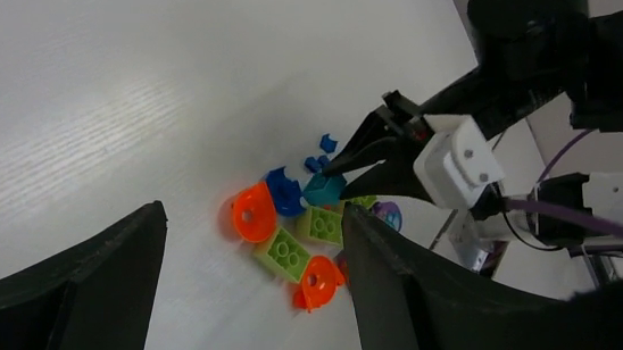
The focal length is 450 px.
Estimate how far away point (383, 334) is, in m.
0.10
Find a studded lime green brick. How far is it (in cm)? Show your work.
Location: (281, 252)
Edge pixels: (271, 270), (298, 242)
Span in pixels = √((298 - 271)² + (270 - 242)²) = 39 px
True span ≈ 3.7 cm
Depth = focal length × true span / span in pixels = 450 × 3.7 / 39 = 42.7 cm
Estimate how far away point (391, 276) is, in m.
0.09
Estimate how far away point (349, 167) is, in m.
0.40
